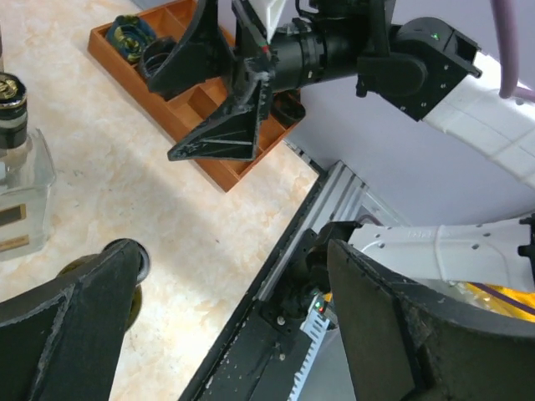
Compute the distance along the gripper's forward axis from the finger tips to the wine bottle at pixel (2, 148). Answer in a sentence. The gripper's remaining advance to be level with the wine bottle at pixel (2, 148) is 12.0 centimetres.
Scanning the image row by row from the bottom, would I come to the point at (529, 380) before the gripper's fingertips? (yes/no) Yes.
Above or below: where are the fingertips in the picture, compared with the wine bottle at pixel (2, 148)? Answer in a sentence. In the picture, the fingertips are below the wine bottle at pixel (2, 148).
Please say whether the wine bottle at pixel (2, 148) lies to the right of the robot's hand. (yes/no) no
